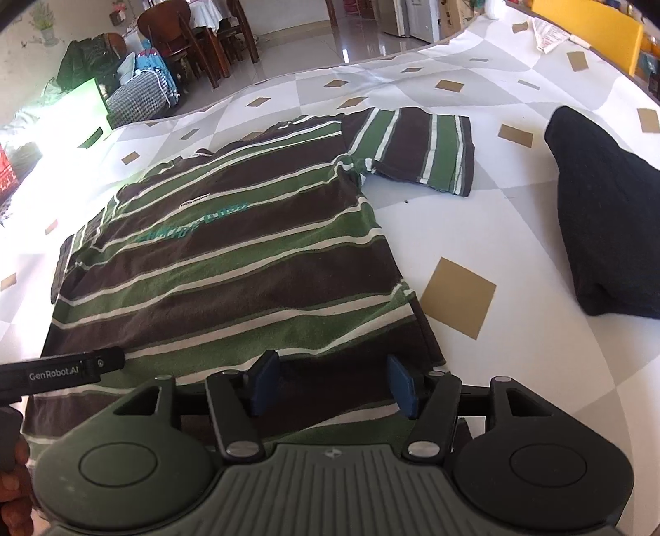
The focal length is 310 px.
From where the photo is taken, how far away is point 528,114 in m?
0.302

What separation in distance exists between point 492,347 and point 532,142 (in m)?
0.262

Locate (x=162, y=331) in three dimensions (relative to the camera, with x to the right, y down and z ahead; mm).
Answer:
(-122, 33, 197)

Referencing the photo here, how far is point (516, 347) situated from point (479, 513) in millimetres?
139

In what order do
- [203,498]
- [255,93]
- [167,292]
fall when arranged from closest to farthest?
[203,498]
[167,292]
[255,93]

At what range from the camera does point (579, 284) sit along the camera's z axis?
0.503 feet

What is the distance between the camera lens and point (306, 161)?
0.283 meters

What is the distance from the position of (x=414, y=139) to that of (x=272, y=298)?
0.693 feet

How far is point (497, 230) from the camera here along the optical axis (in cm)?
19.8

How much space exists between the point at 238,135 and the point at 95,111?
0.621 meters

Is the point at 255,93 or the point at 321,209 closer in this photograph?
the point at 321,209

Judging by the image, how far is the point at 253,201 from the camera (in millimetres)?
263

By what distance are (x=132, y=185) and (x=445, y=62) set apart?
2.058 ft

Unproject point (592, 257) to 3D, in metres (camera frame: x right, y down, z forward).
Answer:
(0.166, -0.018, 0.144)

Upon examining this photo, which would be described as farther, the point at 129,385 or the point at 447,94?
the point at 447,94

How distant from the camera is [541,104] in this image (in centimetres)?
31.9

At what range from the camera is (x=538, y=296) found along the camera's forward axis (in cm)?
16.3

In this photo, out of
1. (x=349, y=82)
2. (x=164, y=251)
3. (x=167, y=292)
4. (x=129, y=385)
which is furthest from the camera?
(x=349, y=82)

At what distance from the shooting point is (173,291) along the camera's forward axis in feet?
0.717

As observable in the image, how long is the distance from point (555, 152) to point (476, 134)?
10.7 centimetres

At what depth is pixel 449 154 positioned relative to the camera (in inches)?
10.00

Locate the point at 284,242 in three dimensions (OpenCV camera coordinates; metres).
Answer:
(-0.035, -0.033, 0.225)

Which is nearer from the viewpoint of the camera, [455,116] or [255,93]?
[455,116]
